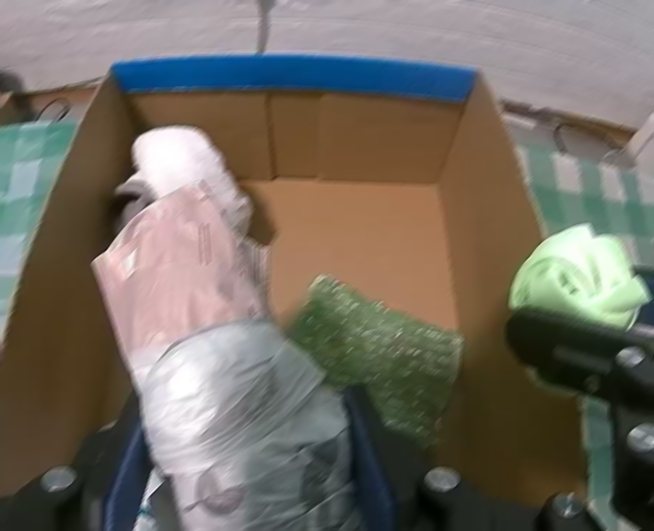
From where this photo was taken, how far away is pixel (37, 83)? approximately 32.3 inches
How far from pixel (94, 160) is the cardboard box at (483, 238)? approximately 8.9 inches
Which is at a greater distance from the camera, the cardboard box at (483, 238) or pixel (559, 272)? the cardboard box at (483, 238)
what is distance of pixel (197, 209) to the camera approximately 4.7 inches
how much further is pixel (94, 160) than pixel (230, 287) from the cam approximately 4.4 inches
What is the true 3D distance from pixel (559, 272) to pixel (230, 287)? approximately 3.8 inches
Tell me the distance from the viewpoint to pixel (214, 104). approximately 10.4 inches
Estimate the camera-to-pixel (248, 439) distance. approximately 3.4 inches
